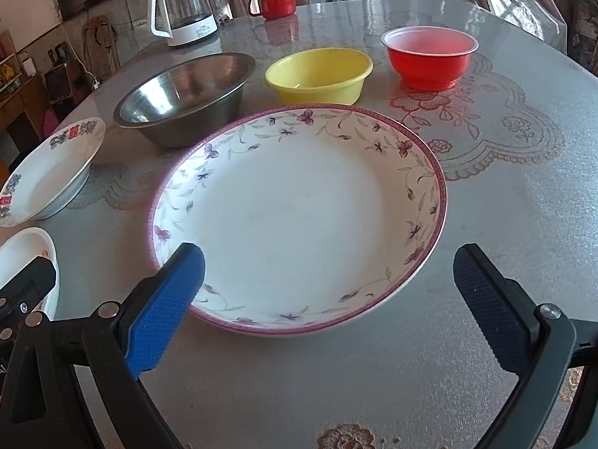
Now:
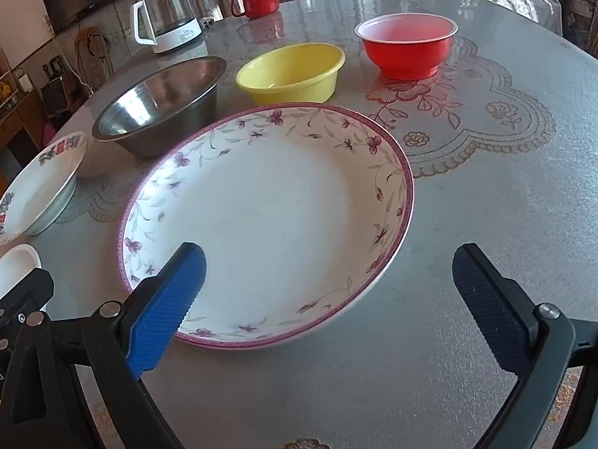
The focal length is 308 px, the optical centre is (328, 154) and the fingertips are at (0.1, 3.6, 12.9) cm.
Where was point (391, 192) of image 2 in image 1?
[422, 193]
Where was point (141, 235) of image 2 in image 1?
[169, 223]
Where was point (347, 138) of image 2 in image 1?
[377, 141]
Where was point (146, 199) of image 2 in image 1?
[174, 189]
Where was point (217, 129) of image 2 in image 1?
[248, 125]
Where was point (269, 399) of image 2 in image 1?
[310, 386]
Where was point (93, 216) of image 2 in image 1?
[110, 203]
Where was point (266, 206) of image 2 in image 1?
[300, 201]
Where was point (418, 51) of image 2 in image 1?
[442, 64]
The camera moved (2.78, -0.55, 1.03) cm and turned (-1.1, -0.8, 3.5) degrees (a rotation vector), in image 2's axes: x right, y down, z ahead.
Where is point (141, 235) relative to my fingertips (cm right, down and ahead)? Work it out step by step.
Same point in image 1: (169, 223)
Lens distortion: too large to triangulate
Estimated depth ≈ 18.5 cm
Right of the camera ≈ -13.4 cm
Down from the camera ≈ 5.8 cm
Offset = (right, down, depth) - fingertips = (-13.4, 5.8, 18.5) - (0.1, 3.6, 12.9) = (-13.5, 2.2, 5.6) cm
Between the fingers? no
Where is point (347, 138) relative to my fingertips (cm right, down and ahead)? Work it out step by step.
Same point in image 1: (377, 141)
Lens distortion: small
Corrected for the turn = (377, 141) rotated by (1.1, 0.8, -3.5) degrees = (380, 132)
Disparity in x = 380 - 347 = 33 px
Pixels from centre = 380 - 328 = 52 px
Depth = (focal length * move right - pixels from centre * move ahead) / disparity = (308 * 2.78 - 52 * 1.03) / 33 = (856.24 - 53.56) / 33 = 802.68 / 33 = 24.3 cm
Right of the camera = (x - centre x) * depth / focal length = (347 - 328) * 24.3 / 308 = 1.5 cm
Down from the camera = (y - centre y) * depth / focal length = (138 - 154) * 24.3 / 308 = -1.3 cm
Offset = (right, down, depth) - fingertips = (1.5, -1.3, 24.3) - (0.1, 3.6, 12.9) = (1.4, -4.9, 11.4) cm
Between the fingers? no
